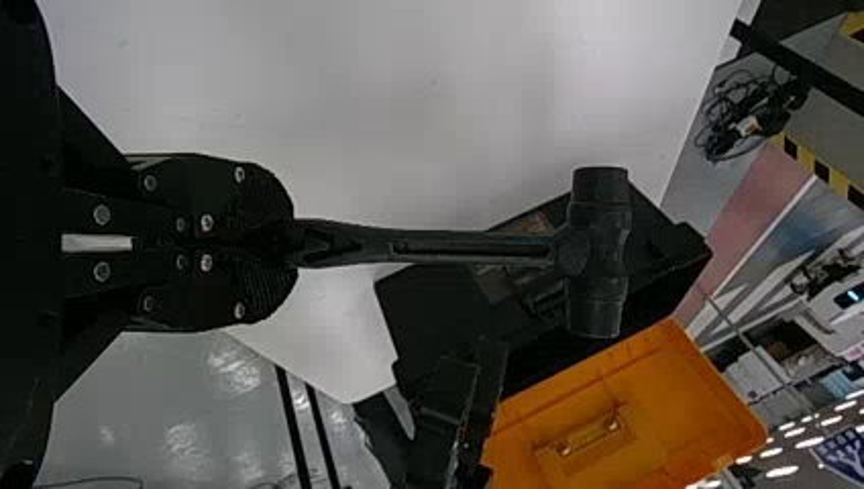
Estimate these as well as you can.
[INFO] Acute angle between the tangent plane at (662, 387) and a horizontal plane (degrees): 82 degrees
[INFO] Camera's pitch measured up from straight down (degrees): 57 degrees
